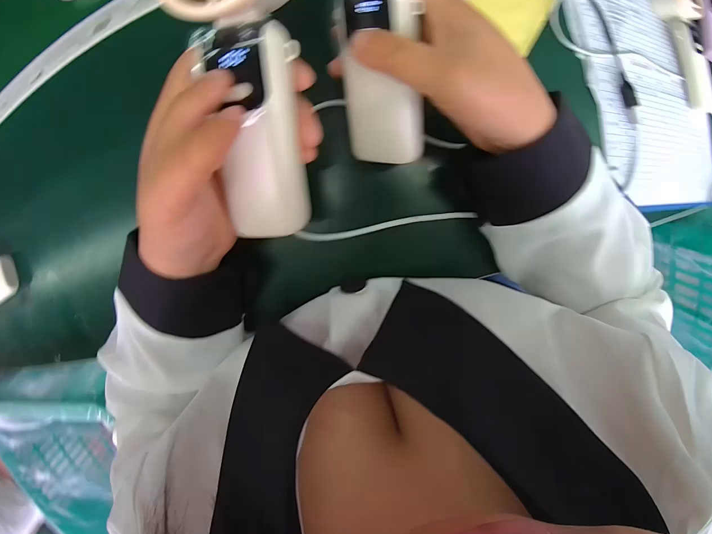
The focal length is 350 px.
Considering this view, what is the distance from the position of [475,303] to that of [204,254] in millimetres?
158

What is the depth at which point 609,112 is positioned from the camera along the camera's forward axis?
22.4 cm

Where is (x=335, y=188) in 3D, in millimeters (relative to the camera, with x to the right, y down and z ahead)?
(-18, -69, 300)

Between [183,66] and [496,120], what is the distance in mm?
148

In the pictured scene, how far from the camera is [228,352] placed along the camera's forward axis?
0.230m

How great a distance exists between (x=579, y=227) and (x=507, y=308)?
0.068 metres

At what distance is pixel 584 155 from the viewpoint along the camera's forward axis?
0.541ft

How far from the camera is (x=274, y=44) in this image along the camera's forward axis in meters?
0.119

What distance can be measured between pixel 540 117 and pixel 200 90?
15.5cm

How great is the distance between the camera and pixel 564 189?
165 millimetres

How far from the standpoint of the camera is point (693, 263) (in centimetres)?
31.4

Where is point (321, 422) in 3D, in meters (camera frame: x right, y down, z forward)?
(-0.020, 0.086, 0.178)

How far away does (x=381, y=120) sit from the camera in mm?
176

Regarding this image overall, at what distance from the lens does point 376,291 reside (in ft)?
0.761

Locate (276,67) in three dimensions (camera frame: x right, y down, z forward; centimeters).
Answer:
(-3.5, -8.4, 12.6)

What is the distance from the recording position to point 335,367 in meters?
0.179
